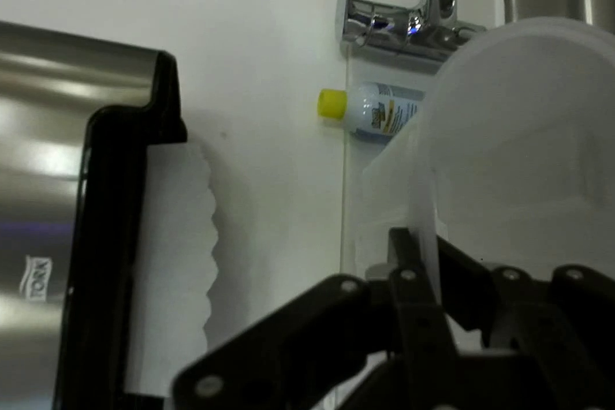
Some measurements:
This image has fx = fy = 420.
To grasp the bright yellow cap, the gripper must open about 32 mm.
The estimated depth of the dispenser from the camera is 231 mm.
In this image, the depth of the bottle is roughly 482 mm.
